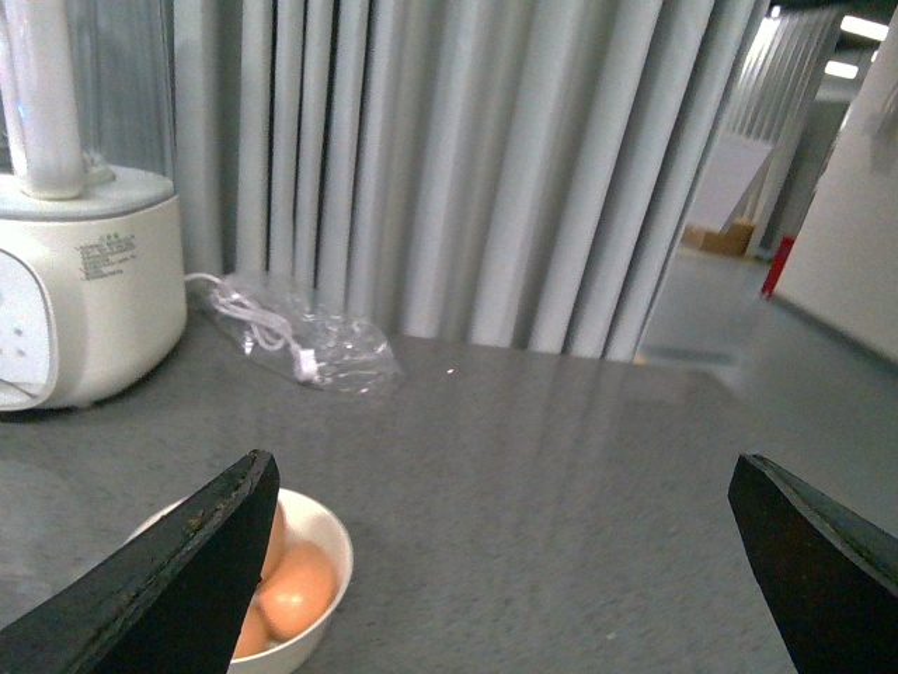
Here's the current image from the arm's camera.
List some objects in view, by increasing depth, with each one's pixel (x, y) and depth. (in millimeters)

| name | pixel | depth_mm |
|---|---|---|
| orange egg | [302, 589] | 293 |
| white bowl | [306, 518] | 341 |
| clear plastic bag | [279, 325] | 615 |
| white cable | [271, 330] | 617 |

